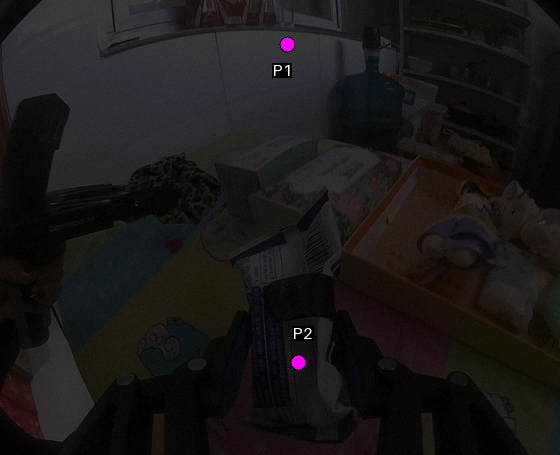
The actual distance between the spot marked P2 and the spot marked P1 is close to 79.4 cm.
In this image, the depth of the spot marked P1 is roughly 59.8 cm.
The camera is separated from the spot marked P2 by 8.4 cm.
